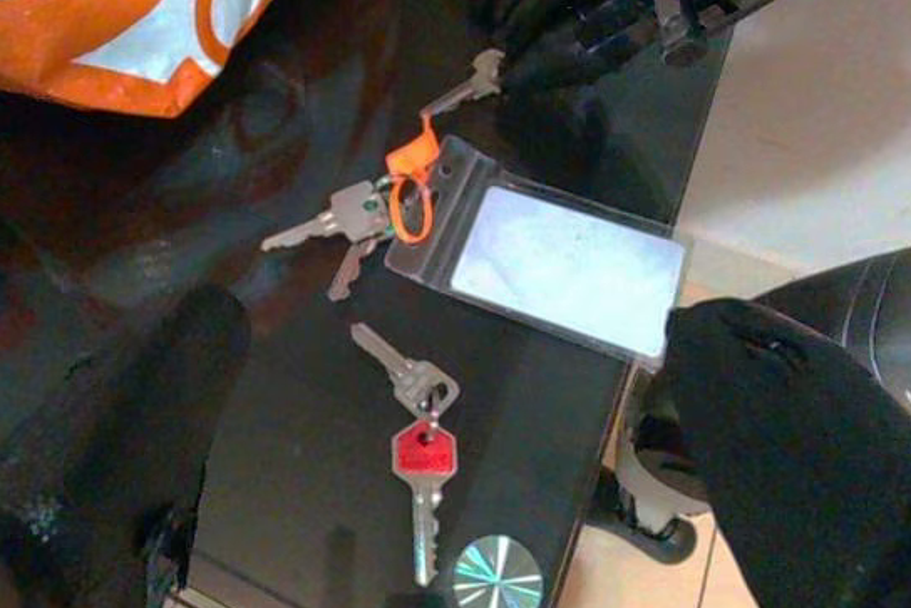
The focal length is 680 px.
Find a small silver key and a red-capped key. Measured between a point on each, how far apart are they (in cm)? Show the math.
Small silver key: at (357, 215), depth ≈ 27.9 cm
Red-capped key: at (424, 449), depth ≈ 23.6 cm
Gap across the image ≈ 8.8 cm
Depth gap = 27.9 - 23.6 = 4.3 cm
Straight-line distance = sqrt(gap across the image^2 + depth gap^2) = sqrt(8.8^2 + 4.3^2) = 9.8 cm
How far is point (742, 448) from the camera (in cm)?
8.1
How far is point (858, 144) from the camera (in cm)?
67.0
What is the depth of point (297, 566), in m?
0.230
